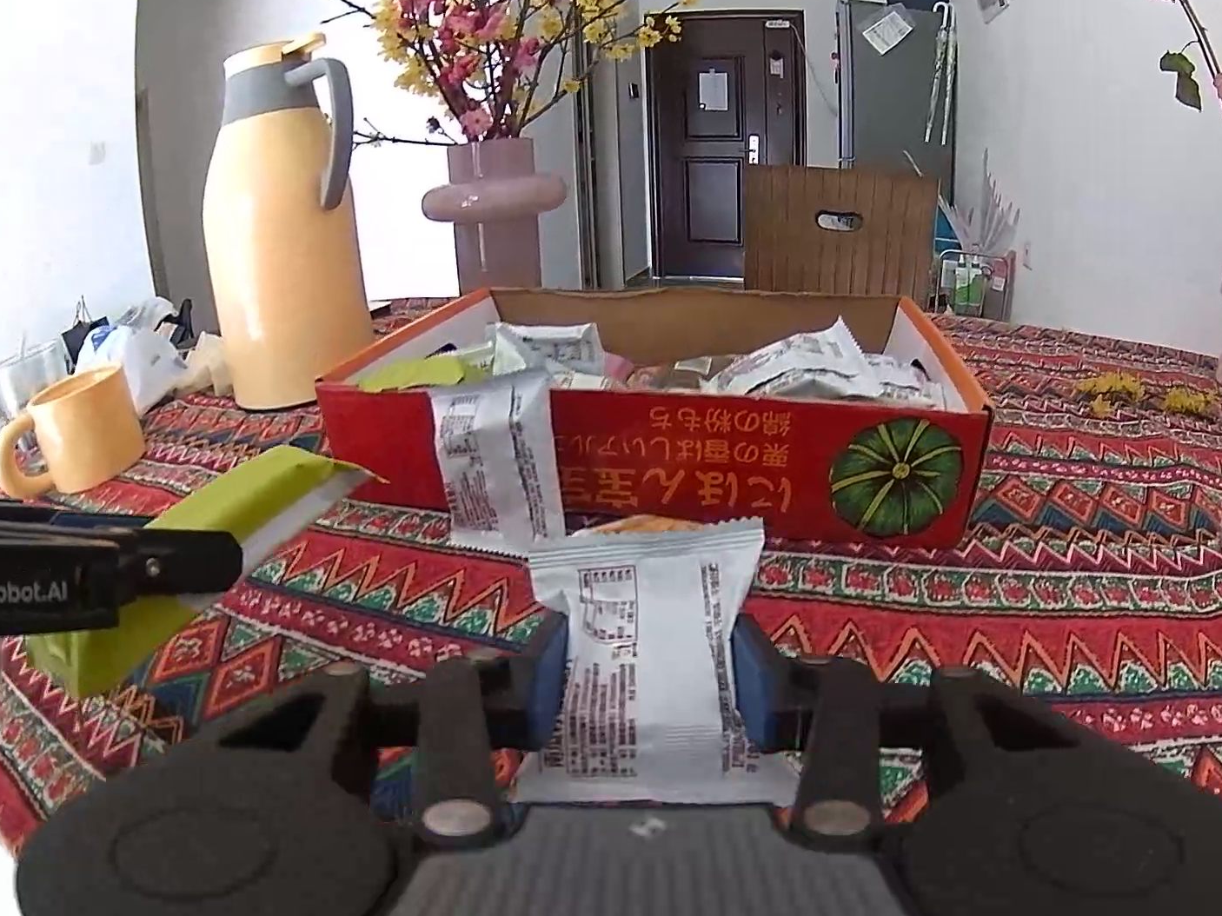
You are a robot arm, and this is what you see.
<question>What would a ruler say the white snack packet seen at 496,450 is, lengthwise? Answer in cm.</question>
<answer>about 7.9 centimeters</answer>
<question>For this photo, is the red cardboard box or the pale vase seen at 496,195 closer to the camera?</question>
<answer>the red cardboard box</answer>
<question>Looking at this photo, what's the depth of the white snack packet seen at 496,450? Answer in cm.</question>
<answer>about 26.5 centimeters</answer>
